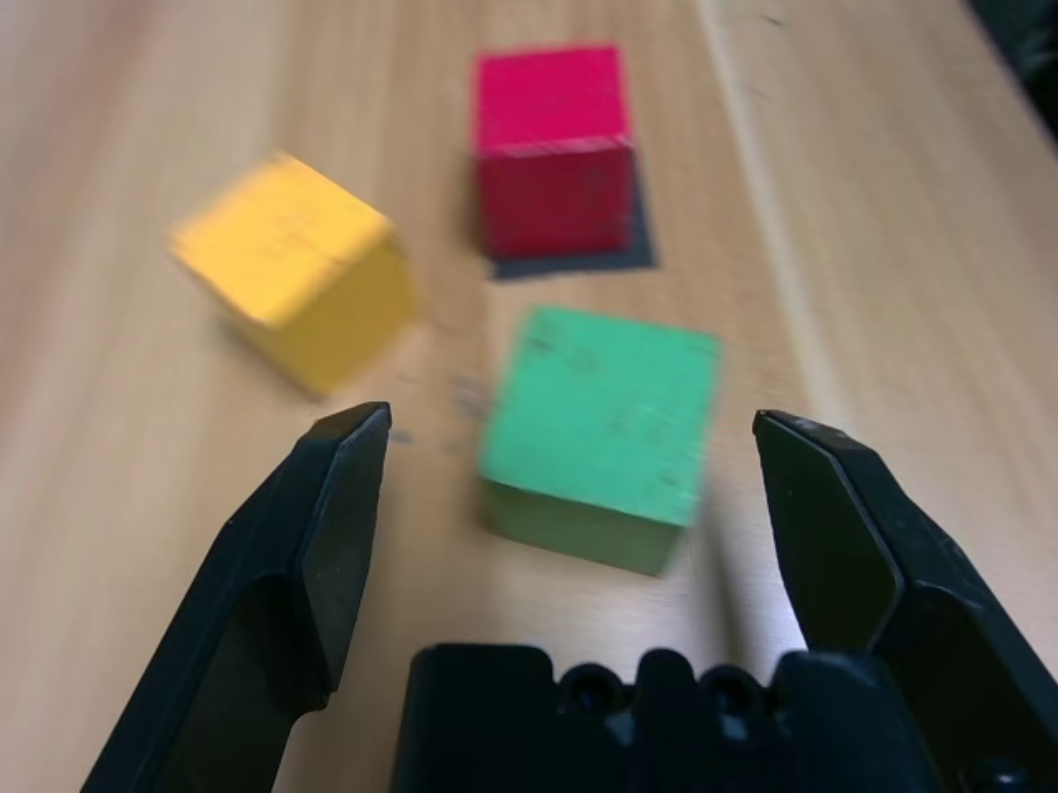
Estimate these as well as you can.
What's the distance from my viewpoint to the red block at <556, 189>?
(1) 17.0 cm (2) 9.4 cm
(1) 17.0 cm

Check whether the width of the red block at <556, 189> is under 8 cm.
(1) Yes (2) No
(1) Yes

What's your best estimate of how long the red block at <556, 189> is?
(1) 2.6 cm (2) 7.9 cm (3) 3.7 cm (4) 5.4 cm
(4) 5.4 cm

